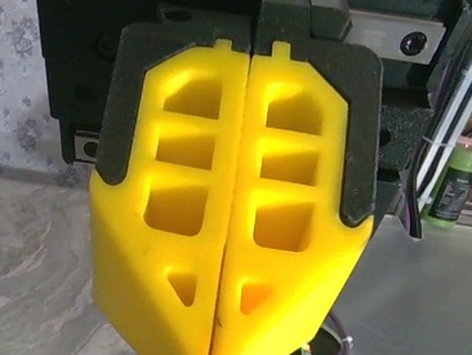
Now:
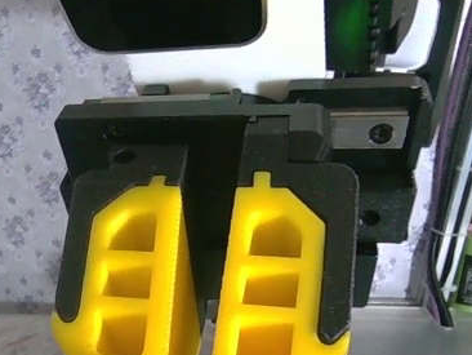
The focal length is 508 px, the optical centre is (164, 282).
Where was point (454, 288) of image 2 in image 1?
[430, 200]
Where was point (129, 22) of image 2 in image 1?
moved
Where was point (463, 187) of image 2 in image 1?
[463, 94]
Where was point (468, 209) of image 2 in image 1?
[463, 119]
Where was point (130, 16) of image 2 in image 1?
moved
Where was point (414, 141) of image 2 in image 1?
moved
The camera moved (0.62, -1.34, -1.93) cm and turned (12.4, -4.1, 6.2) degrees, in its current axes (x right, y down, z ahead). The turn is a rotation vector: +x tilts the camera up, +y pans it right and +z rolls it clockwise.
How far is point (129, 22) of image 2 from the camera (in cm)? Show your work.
In image 1: it moved, so can't triangulate
Depth by eye ≈ 11.7 cm
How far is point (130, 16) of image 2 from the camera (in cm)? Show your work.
In image 1: it moved, so can't triangulate
Depth by eye ≈ 11.6 cm
